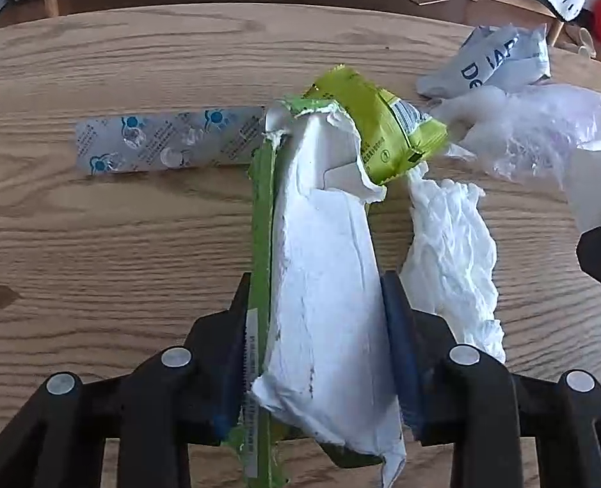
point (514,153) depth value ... 21.0 cm
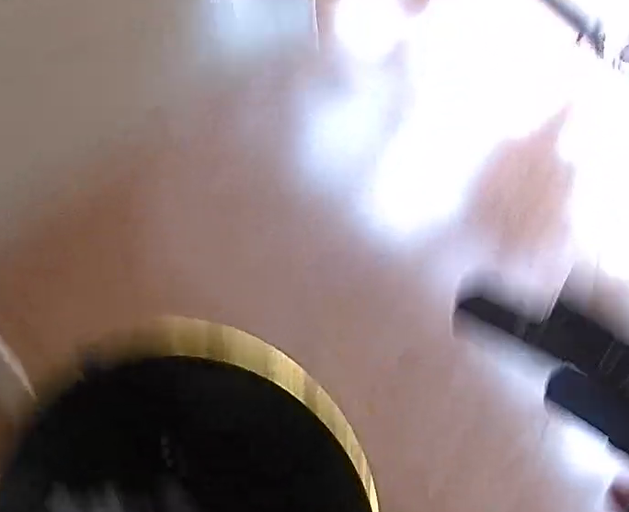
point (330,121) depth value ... 107.0 cm
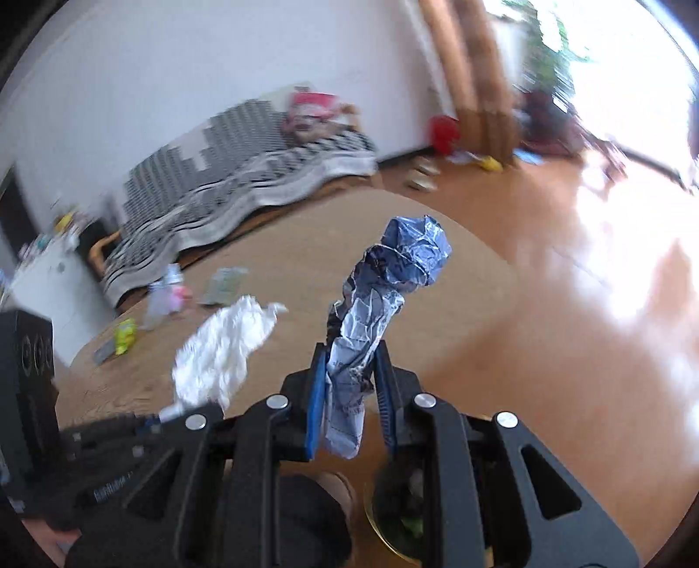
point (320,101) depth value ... 141.0 cm
